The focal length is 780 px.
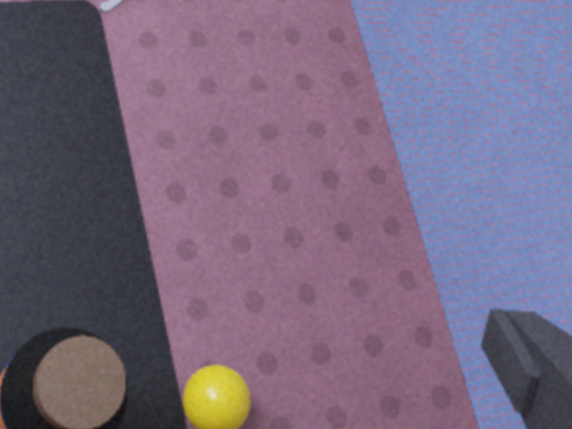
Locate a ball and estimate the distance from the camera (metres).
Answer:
(216, 400), 0.373 metres

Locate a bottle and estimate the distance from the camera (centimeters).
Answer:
(63, 396), 26.1 centimeters

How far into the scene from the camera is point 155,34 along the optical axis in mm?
455

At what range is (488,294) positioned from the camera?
1436 mm

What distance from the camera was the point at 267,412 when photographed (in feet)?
1.364

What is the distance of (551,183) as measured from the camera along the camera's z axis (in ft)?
5.155

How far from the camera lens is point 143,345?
398 mm
